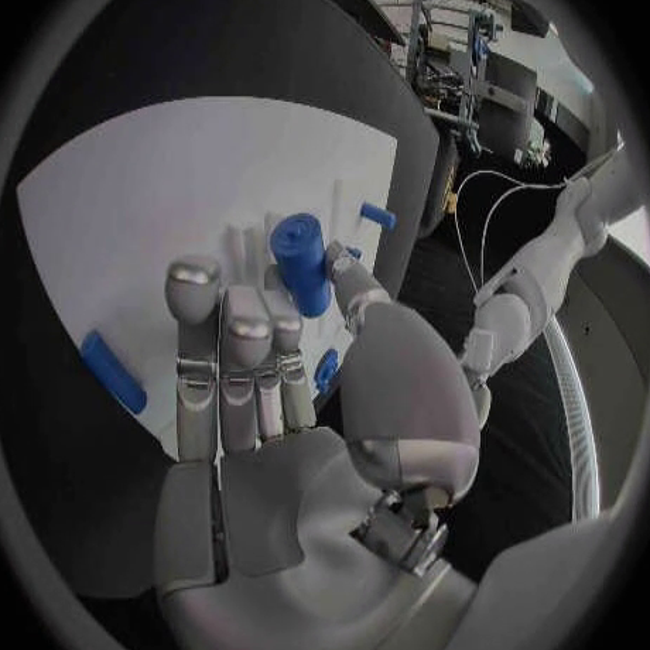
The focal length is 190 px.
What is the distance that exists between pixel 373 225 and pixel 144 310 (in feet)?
0.947

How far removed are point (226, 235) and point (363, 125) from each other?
17.4 cm

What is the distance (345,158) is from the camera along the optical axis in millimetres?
160

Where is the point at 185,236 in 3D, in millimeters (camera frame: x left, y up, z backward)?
(80, 41, -86)

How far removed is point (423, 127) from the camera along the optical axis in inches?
11.43

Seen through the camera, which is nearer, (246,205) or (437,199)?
(246,205)

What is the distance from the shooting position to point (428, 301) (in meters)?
1.552

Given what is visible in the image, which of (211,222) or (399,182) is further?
(399,182)

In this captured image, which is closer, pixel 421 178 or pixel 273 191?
pixel 273 191

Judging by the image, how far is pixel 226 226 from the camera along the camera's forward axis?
0.104m

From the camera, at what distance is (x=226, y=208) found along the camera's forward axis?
0.099m

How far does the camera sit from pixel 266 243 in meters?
0.135

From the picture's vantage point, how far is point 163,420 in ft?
0.375

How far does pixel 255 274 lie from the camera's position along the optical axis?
139 millimetres

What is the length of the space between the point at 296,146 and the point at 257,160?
3.4cm

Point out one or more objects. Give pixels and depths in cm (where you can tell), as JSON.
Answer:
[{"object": "loose blue bar", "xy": [110, 373]}, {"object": "short blue plastic cylinder", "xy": [301, 262]}, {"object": "small blue peg", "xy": [377, 216], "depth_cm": 20.3}]

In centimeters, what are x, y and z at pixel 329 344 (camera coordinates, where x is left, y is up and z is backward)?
(-0.9, -2.6, -32.7)

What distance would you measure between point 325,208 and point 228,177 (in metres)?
0.100
